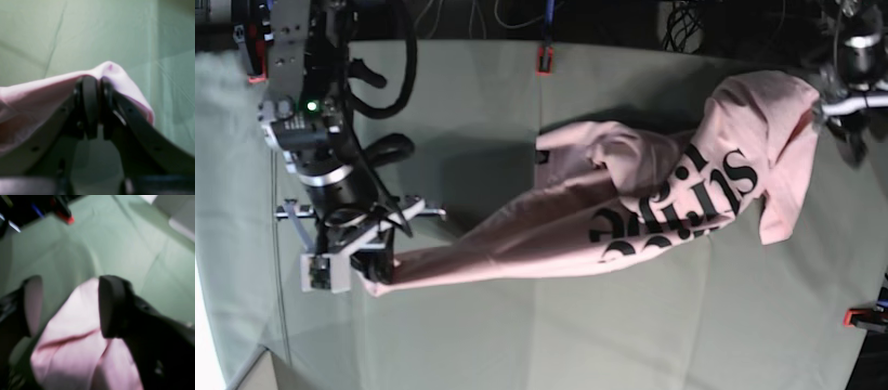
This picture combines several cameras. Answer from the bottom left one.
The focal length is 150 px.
Q: How far does the camera sit from the pink t-shirt at (72, 346) in cm?
A: About 25.8 cm
Q: is the spot at (150, 302) closer than 85 cm to the camera
A: Yep
Q: Depth ordering question: the spot at (28, 339) in front of the spot at (190, 212) relative to the camera?
A: Yep
